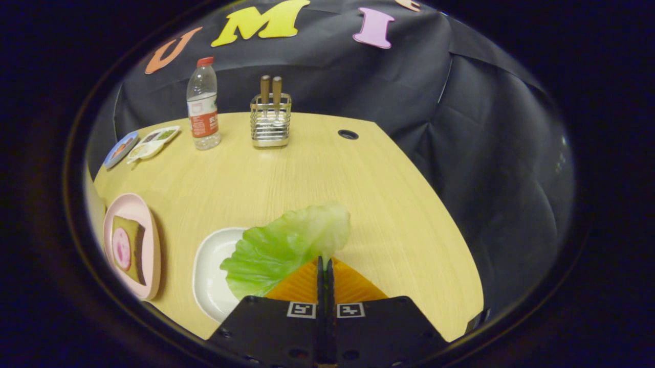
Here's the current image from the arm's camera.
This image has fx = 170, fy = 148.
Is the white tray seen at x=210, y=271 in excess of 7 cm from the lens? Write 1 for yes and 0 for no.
1
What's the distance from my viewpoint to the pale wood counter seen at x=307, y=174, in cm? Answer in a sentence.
Looking through the camera, the pale wood counter seen at x=307, y=174 is about 28.7 cm away.
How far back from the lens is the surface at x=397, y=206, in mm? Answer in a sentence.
The surface at x=397, y=206 is at a depth of 278 mm.
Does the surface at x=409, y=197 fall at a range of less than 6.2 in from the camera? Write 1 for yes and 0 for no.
0
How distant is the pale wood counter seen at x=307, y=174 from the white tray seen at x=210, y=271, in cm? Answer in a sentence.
The white tray seen at x=210, y=271 and the pale wood counter seen at x=307, y=174 are 23.4 cm apart.
